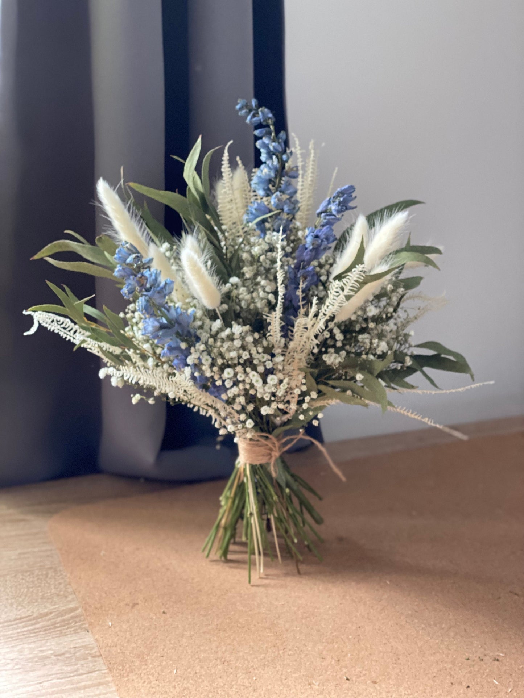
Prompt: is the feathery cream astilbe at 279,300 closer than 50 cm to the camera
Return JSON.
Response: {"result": false}

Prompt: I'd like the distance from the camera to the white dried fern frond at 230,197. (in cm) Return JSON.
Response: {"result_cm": 84.0}

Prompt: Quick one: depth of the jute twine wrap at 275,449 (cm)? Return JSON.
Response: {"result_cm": 84.8}

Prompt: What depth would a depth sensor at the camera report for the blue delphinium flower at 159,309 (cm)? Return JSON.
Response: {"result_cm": 76.0}

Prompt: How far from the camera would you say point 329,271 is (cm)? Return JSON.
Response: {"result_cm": 80.3}

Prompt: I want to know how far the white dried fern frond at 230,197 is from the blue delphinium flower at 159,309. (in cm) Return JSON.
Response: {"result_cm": 13.8}

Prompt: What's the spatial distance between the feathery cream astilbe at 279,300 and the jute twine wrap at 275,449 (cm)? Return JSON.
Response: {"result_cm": 15.4}

